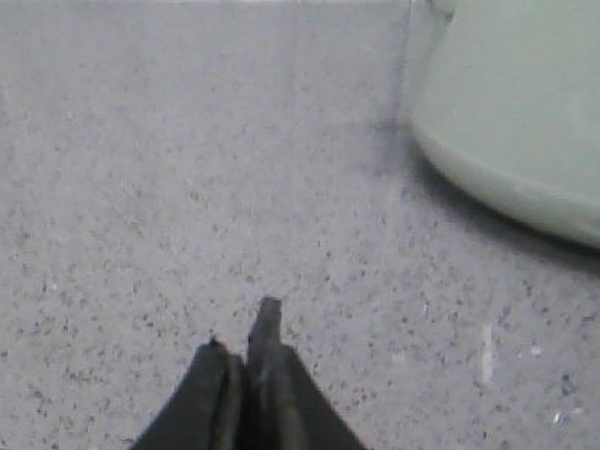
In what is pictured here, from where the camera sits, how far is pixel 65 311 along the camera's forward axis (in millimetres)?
294

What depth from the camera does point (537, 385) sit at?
0.881 ft

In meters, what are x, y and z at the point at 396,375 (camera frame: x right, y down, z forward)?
(0.034, 0.054, 0.269)

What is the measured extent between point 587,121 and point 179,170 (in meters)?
0.21

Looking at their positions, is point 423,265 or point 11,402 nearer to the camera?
point 11,402

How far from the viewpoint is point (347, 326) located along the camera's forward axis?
0.960 ft

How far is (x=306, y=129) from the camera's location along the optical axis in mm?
467

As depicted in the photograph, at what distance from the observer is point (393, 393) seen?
0.26 m

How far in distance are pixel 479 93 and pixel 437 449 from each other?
16.4 cm

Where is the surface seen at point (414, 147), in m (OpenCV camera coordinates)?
(0.067, -0.046, 0.445)

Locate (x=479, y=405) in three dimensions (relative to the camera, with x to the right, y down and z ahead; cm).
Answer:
(6.1, 6.1, 25.8)

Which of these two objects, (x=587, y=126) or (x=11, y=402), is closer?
(x=11, y=402)

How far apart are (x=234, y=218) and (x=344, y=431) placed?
0.905 feet

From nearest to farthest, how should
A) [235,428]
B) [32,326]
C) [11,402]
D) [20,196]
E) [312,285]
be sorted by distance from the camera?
[235,428], [11,402], [32,326], [312,285], [20,196]

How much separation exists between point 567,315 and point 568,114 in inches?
3.16

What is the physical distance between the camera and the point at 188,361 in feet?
0.89

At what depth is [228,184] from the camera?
39.7 cm

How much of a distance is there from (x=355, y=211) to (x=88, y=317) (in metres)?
0.15

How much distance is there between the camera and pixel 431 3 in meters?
0.35

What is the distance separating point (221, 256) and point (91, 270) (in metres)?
0.06

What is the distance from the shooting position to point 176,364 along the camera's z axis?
0.882 feet

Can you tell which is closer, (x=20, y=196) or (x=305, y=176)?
(x=20, y=196)

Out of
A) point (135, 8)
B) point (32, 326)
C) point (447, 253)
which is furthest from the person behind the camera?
point (135, 8)
